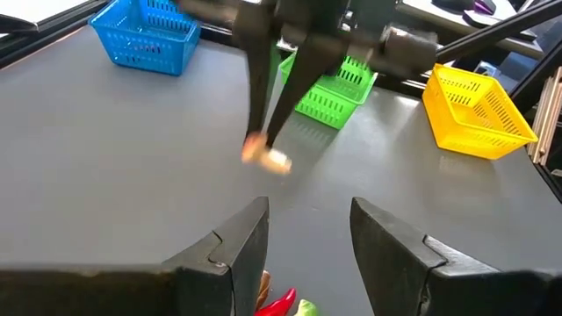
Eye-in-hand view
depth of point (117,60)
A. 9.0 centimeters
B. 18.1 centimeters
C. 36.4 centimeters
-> C
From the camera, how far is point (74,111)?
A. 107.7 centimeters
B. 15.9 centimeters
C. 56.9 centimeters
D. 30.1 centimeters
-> D
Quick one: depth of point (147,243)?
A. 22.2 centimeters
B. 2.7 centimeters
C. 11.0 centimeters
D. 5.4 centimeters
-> A
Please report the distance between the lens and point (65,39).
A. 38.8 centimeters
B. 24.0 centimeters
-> A
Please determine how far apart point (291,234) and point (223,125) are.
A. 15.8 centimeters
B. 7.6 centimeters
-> A
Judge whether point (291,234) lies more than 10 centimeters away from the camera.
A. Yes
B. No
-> A
